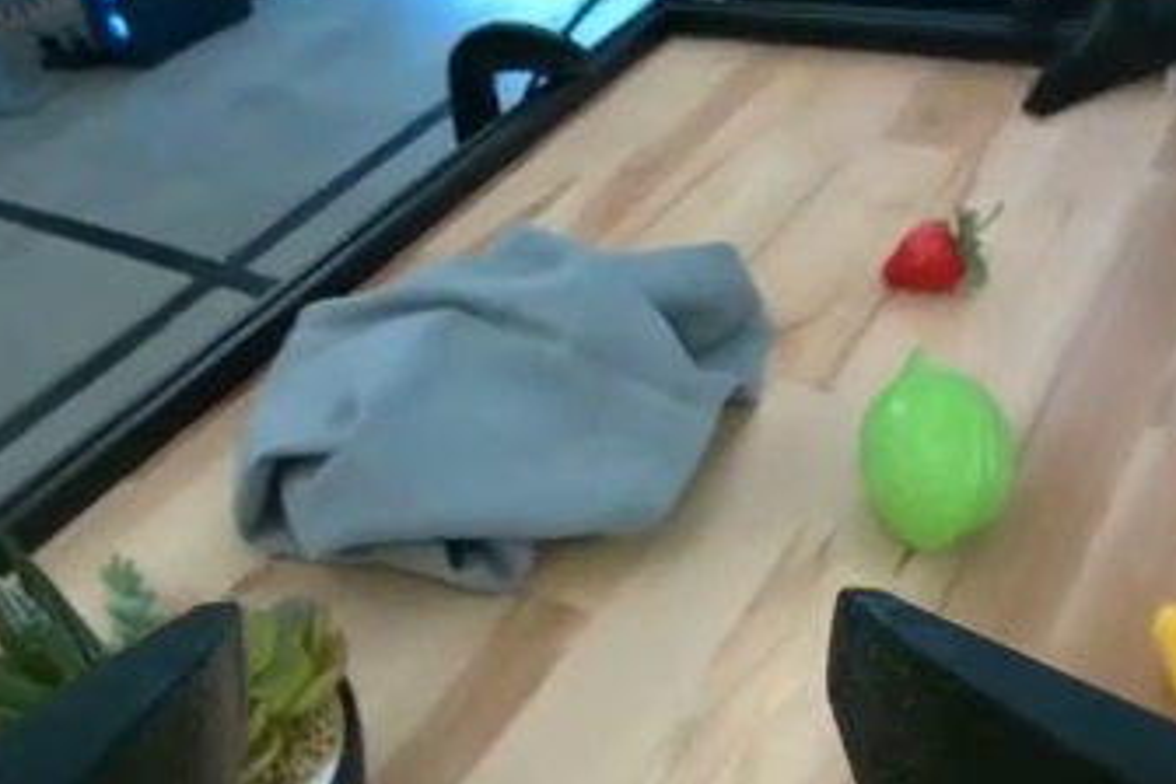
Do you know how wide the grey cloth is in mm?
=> Approx. 182mm
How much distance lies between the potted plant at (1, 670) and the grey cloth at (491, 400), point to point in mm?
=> Approx. 205mm
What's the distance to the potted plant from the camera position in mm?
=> Approx. 286mm
